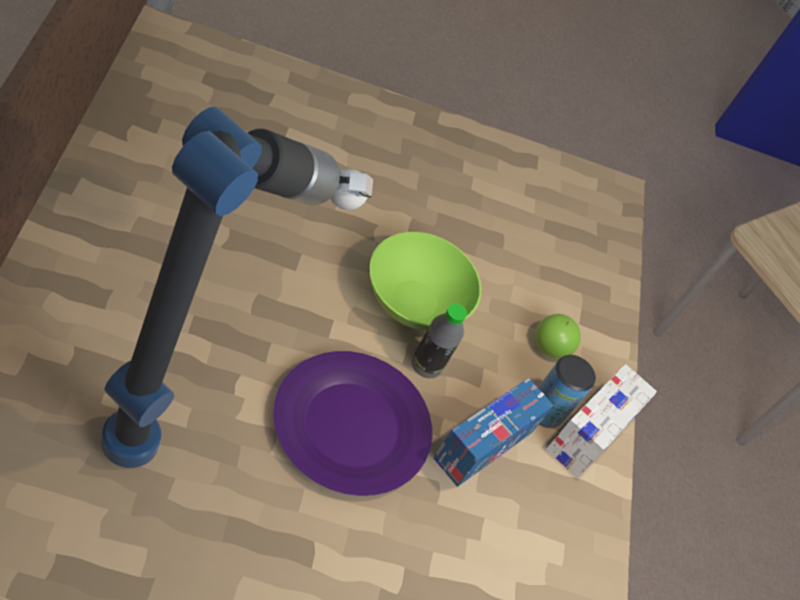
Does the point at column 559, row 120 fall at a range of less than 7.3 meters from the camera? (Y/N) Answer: Y
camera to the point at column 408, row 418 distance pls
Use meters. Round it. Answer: 1.6
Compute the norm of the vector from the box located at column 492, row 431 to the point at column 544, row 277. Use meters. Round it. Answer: 0.4
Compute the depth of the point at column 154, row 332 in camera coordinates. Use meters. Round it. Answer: 1.3
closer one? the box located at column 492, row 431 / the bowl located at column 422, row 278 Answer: box
